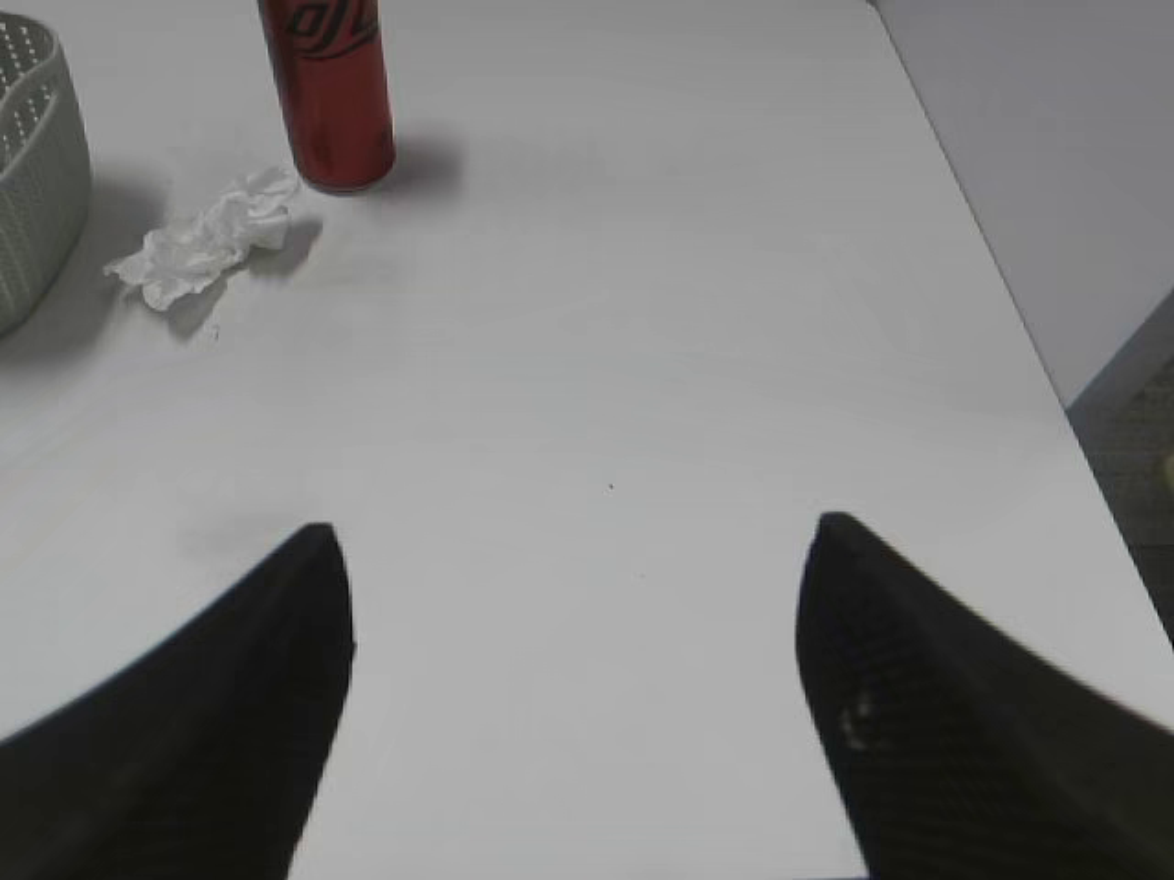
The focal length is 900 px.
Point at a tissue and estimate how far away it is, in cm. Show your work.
Location: (186, 255)
Endpoints: (136, 287), (296, 191)
Size in the image = √((296 − 136)² + (287 − 191)²) = 187 px
Physical size ≈ 8.6 cm
Distance = focal length × physical size ÷ size in the image = 900 × 8.6 ÷ 187 = 41.4 cm
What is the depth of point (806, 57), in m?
0.587
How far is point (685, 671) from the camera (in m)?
0.336
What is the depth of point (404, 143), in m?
0.511
